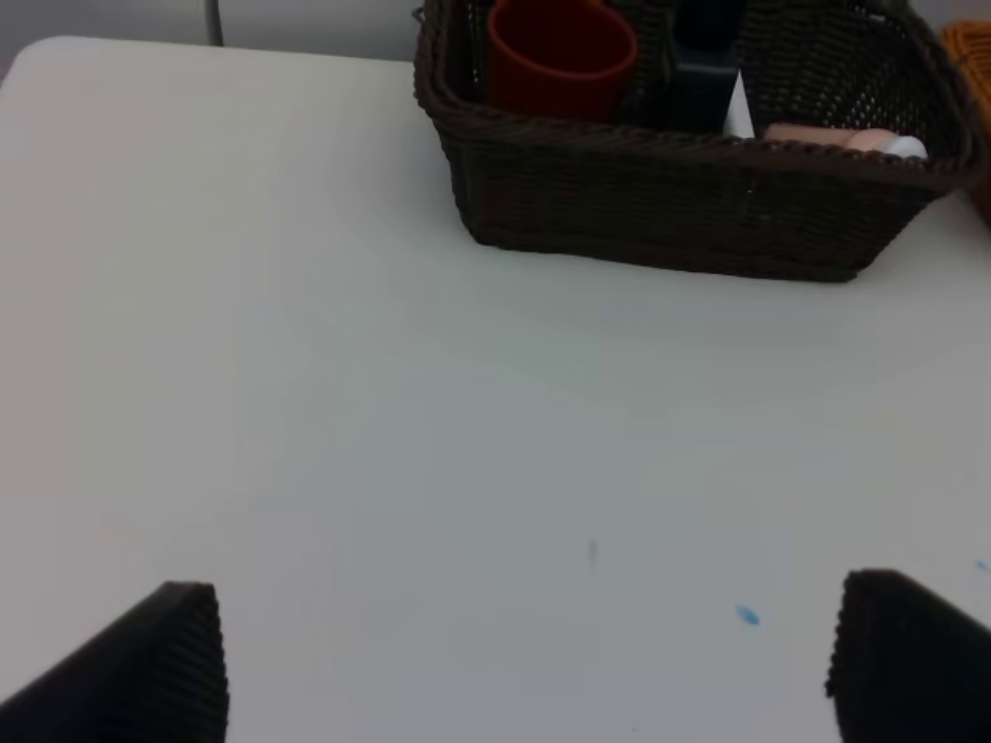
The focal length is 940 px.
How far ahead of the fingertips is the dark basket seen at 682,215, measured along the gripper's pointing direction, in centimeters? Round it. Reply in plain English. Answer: For the fingertips to be even with the dark basket seen at 682,215, the arm must advance 39 cm.
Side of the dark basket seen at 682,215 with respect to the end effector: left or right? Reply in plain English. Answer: Relative to my fingers, the dark basket seen at 682,215 is on my right.
